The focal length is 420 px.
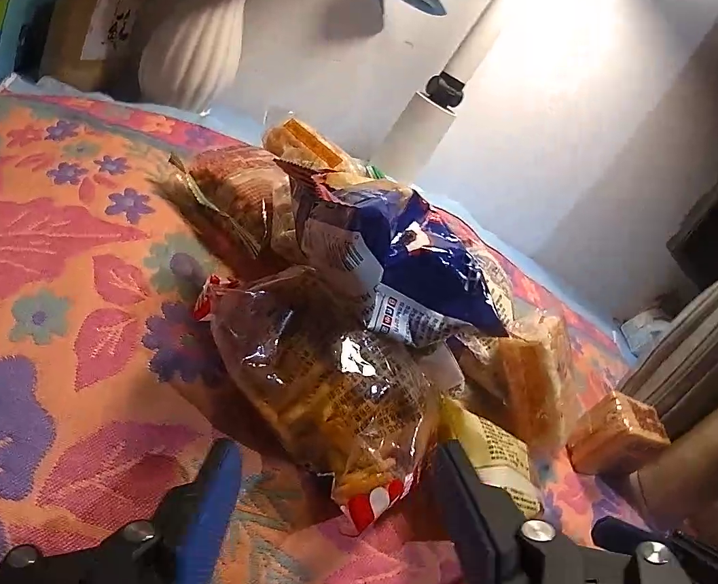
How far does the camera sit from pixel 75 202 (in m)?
0.190

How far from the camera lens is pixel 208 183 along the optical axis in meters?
0.230

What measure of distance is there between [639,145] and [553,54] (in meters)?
0.177

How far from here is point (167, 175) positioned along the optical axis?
250mm

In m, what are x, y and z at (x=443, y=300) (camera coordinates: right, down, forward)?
(0.032, 0.003, 0.157)

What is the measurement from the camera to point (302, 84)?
16.30 inches

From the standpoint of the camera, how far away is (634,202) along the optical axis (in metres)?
0.499

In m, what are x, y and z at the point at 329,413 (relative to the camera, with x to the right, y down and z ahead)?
(-0.010, 0.041, 0.137)

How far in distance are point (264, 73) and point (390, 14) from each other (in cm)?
14.8

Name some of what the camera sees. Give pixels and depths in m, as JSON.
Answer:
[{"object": "white ribbed vase", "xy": [192, 43], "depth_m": 0.292}, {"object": "pen holder", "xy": [90, 23], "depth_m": 0.269}, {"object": "blue bag", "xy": [424, 249], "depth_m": 0.158}]

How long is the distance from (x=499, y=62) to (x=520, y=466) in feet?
1.364

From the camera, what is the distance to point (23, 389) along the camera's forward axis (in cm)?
11.0

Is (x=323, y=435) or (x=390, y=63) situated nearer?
(x=323, y=435)

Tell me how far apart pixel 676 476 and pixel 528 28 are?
0.455 metres

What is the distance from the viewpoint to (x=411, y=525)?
0.156 metres

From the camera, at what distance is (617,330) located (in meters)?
0.580

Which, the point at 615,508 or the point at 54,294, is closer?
the point at 54,294

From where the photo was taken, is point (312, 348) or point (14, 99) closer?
point (312, 348)
